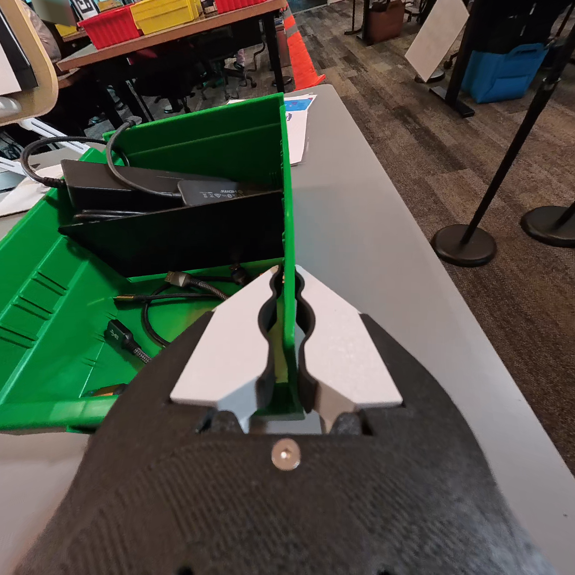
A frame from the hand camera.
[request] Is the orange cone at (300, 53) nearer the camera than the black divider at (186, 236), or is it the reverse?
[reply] the black divider
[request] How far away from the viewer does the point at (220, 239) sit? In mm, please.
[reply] 224 millimetres
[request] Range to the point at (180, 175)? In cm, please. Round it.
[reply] 26 centimetres
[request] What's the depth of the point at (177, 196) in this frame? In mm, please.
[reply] 229 millimetres
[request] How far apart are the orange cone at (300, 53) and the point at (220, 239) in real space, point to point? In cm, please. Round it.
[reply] 302 centimetres
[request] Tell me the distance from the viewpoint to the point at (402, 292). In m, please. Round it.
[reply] 0.21 metres
